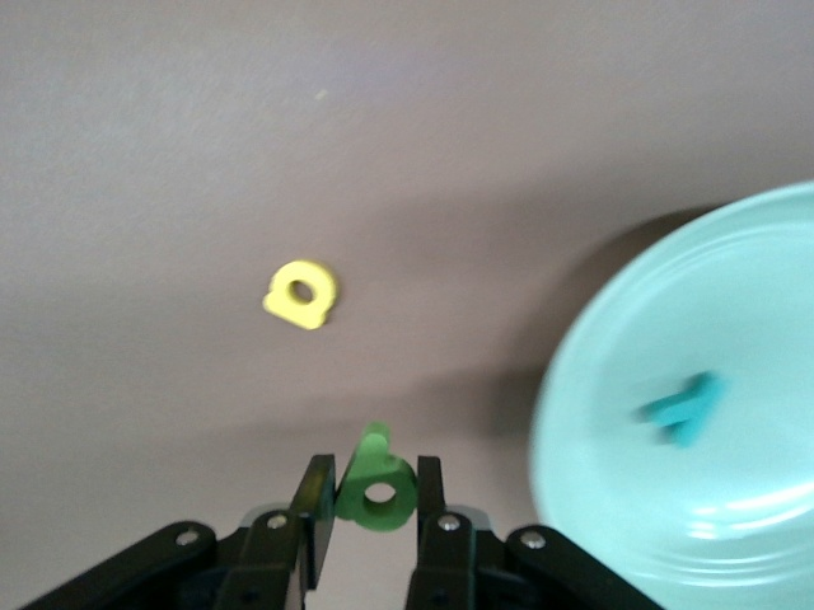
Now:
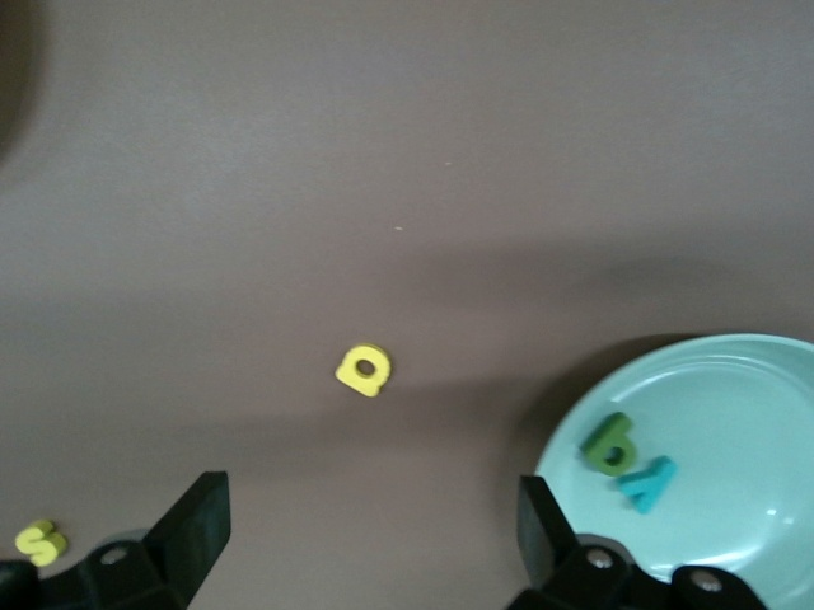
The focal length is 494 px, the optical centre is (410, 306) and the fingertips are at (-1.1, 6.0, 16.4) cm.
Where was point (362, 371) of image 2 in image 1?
[298, 295]
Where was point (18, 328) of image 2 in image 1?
out of view
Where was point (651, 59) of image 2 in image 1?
out of view
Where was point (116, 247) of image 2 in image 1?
out of view
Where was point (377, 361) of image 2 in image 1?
[317, 281]
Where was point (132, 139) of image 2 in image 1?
out of view
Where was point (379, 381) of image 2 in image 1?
[323, 308]
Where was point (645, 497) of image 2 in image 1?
[685, 426]
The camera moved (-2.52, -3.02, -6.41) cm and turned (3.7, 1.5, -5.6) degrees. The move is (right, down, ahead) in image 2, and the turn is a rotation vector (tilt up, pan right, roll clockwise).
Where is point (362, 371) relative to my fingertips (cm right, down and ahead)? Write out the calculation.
In image 1: (298, 295)
Lens distortion: small
Corrected for the turn = (298, 295) rotated by (-3.7, -1.5, 5.6) degrees = (284, 315)
Parallax in x = 284 - 362 = -78 px
Pixels from centre = 284 - 410 = -126 px
Depth = (focal length * move right - pixels from centre * move ahead) / parallax = (494 * (-2.52) - (-126) * (-6.41)) / (-78) = (-1244.88 - 807.66) / (-78) = -2052.54 / (-78) = 26.3 cm
Right of the camera = (x - centre x) * depth / focal length = (362 - 410) * 26.3 / 494 = -2.6 cm
Down from the camera = (y - centre y) * depth / focal length = (371 - 306) * 26.3 / 494 = 3.5 cm
Offset = (right, down, depth) - fingertips = (-2.6, 3.5, 26.3) - (-1.1, 6.0, 16.4) = (-1.5, -2.5, 9.9) cm
Between the fingers? no
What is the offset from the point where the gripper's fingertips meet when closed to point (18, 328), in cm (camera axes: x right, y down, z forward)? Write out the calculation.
In image 1: out of view, so can't triangulate
Estimated depth: about 26.7 cm
Right of the camera: about -21.5 cm
Down from the camera: about 1.2 cm
Offset = (right, down, depth) - fingertips = (-21.5, 1.2, 26.7) - (-1.1, 6.0, 16.4) = (-20.4, -4.8, 10.3) cm
Between the fingers? no
